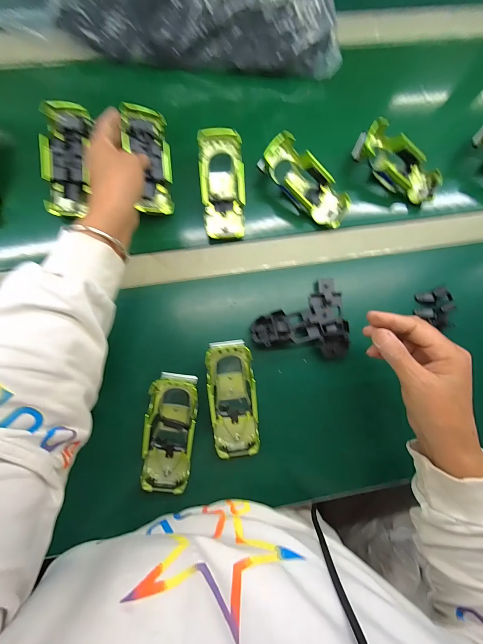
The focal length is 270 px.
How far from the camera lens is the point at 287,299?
0.379 m

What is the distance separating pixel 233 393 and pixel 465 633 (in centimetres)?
28.5

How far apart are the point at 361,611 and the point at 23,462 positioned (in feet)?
0.847

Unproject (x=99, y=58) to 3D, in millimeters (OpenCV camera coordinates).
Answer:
(-210, -389, 400)

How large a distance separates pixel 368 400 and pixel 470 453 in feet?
0.520

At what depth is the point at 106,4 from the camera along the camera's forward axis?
353mm

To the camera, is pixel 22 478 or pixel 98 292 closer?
pixel 22 478

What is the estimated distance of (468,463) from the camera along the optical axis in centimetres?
23.6

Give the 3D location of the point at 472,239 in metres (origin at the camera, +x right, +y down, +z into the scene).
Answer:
(0.340, -0.121, 0.399)

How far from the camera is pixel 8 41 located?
39.7 centimetres

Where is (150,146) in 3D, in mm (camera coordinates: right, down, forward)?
(-120, -232, 359)

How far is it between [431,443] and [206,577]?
219mm

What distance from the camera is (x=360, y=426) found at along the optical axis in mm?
396

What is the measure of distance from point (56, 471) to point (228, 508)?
0.184 m

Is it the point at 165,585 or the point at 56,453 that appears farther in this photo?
the point at 56,453

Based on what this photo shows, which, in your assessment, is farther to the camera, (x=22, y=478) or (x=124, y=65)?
(x=124, y=65)

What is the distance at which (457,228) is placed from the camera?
39.5 cm

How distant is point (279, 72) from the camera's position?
414mm

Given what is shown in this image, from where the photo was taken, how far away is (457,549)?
0.253 m

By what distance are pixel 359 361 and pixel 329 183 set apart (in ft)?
0.851

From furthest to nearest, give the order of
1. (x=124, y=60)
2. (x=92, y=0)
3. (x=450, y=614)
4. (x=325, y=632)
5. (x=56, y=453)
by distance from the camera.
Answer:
(x=124, y=60) > (x=92, y=0) > (x=450, y=614) > (x=56, y=453) > (x=325, y=632)

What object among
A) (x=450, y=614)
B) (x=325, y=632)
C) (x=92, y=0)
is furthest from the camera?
(x=92, y=0)

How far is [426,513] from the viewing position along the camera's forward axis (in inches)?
10.40
